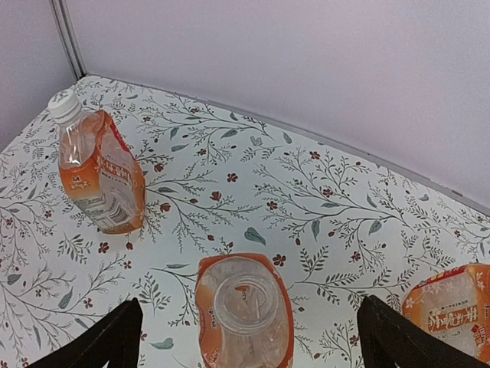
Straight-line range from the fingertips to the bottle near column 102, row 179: 21.4 cm.
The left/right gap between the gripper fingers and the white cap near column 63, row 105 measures 16.2 cm left.
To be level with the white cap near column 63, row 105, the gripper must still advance 13.5 cm.
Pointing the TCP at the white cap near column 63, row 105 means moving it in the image up.
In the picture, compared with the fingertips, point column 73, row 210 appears higher.
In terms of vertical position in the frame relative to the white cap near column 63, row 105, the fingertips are further down.
